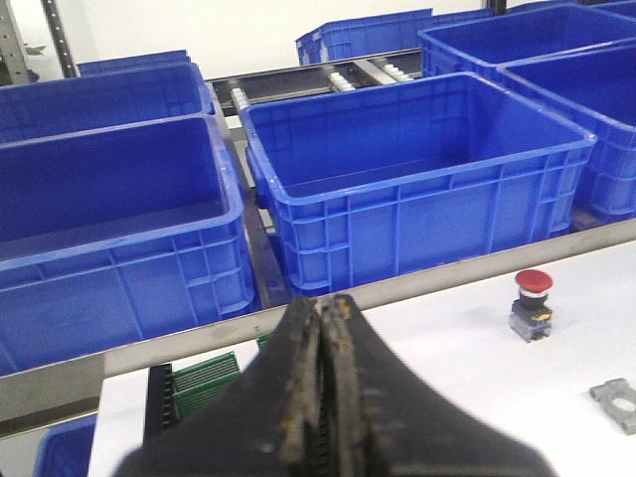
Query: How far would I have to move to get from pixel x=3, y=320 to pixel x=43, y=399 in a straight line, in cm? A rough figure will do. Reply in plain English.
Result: Just about 12 centimetres.
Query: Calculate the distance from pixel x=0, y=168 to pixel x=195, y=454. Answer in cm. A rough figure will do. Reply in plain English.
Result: About 82 centimetres, straight-line.
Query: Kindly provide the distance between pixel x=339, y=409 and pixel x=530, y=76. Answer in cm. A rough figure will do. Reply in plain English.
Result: Straight line: 95 centimetres.
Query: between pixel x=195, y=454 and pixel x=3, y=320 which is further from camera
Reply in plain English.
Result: The more distant is pixel x=3, y=320.
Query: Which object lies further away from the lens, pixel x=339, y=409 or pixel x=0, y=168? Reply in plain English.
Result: That's pixel x=0, y=168.
